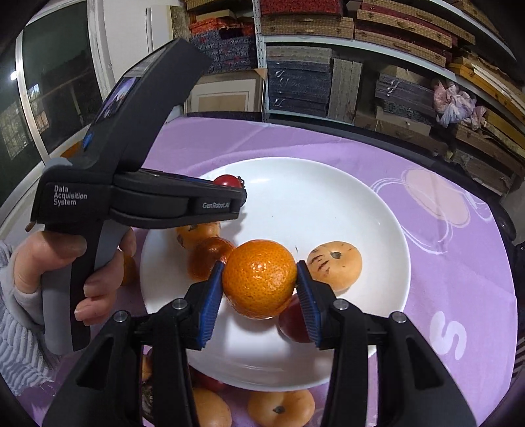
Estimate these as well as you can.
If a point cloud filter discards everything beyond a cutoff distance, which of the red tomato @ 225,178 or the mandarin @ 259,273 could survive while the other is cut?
the mandarin

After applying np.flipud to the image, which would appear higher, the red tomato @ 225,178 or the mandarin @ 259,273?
the mandarin

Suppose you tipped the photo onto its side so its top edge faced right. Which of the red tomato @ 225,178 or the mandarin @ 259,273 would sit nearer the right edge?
the red tomato

